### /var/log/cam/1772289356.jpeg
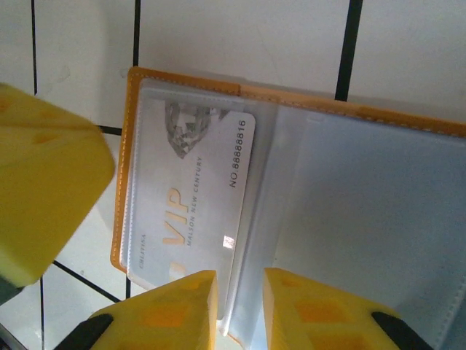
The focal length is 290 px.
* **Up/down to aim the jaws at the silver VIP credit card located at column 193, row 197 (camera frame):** up
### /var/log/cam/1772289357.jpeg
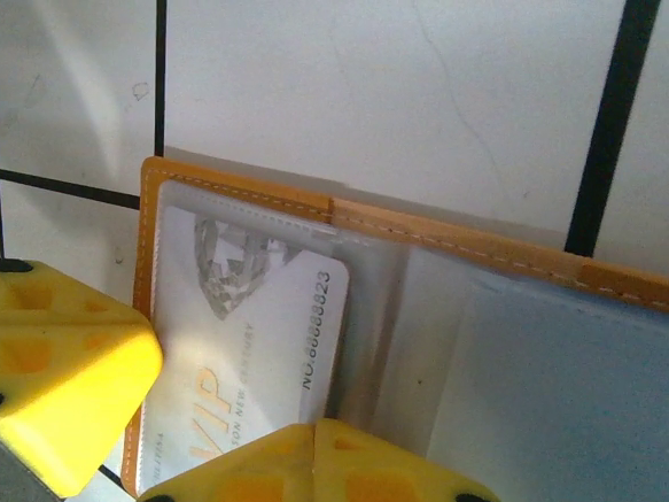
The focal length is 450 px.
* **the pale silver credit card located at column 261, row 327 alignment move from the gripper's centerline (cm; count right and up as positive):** (-1.1, 2.0)
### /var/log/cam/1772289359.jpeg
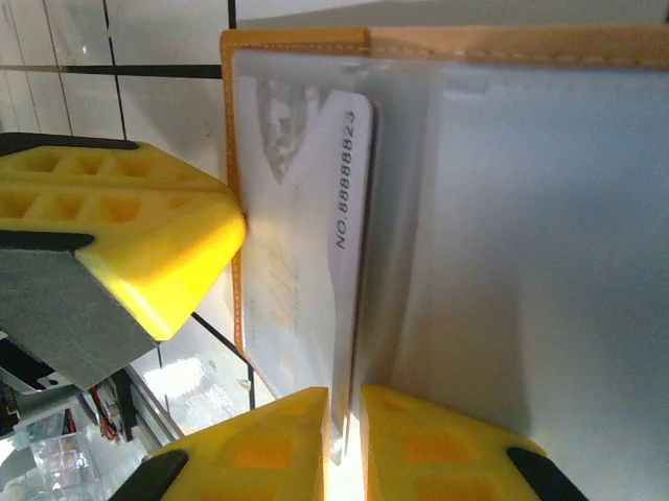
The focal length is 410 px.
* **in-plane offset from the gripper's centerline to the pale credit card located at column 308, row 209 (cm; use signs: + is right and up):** (-0.8, 4.0)
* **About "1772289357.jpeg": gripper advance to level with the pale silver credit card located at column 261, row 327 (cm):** 1.5
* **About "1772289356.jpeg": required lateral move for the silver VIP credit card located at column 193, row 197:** left
